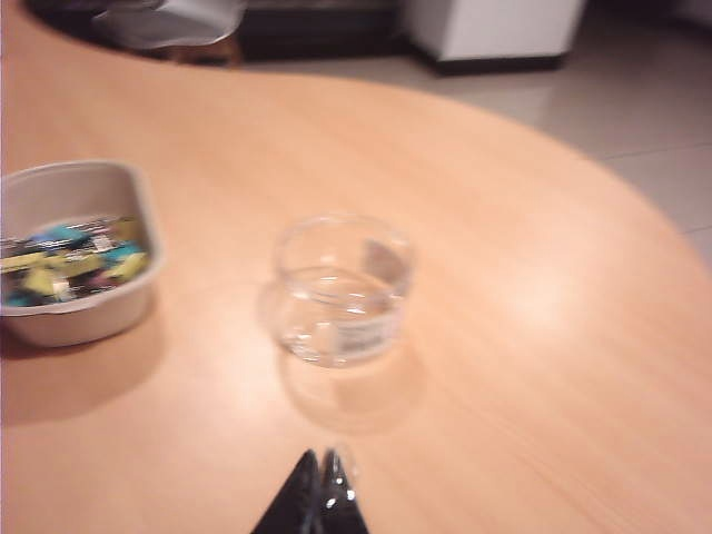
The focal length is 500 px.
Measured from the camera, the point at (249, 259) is 44 cm away.
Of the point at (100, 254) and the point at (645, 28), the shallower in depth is the point at (100, 254).
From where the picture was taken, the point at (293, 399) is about 33 cm away.
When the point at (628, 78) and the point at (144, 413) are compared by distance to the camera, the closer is the point at (144, 413).
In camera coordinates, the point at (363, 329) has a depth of 34 cm.
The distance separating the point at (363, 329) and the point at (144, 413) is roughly 15 cm.
